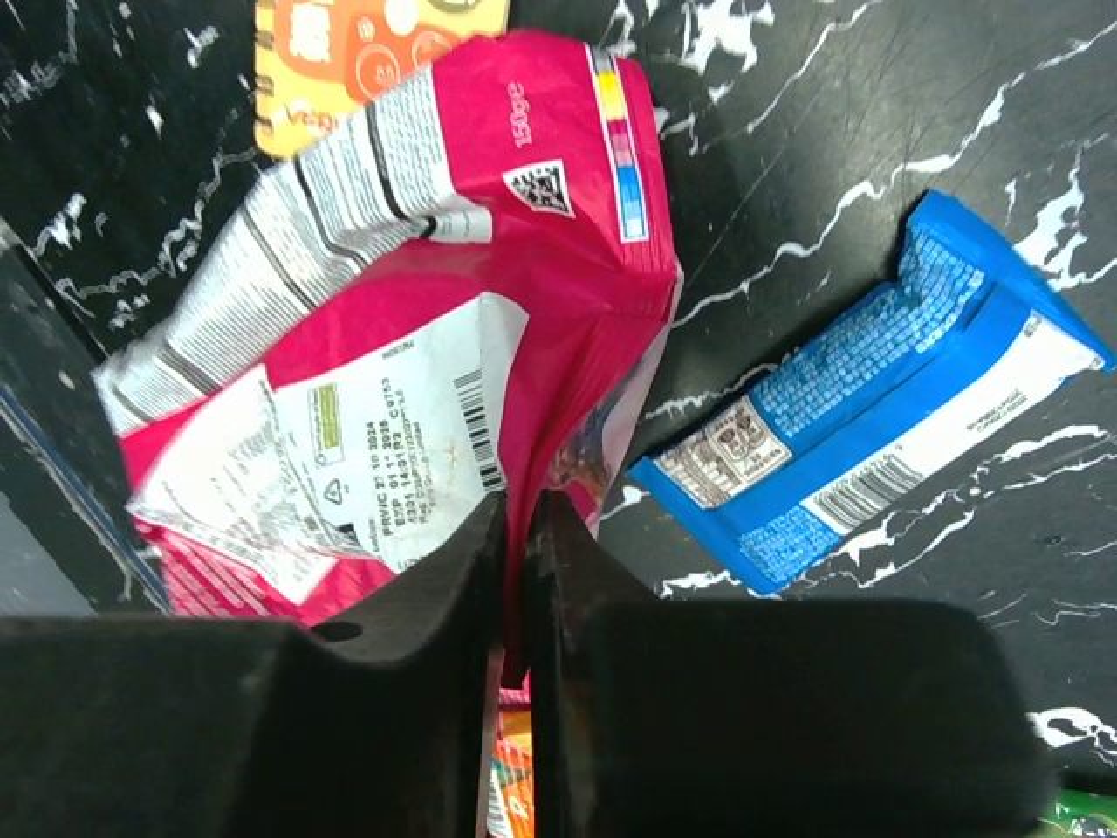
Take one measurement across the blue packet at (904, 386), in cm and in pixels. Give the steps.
Real size ≈ 12.5 cm
Edges: (720, 557), (1030, 271)
Size in pixels = sqrt((1030 - 720)^2 + (557 - 271)^2) = 422 px
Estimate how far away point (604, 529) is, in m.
0.254
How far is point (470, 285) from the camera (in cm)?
15.6
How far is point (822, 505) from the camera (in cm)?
20.6
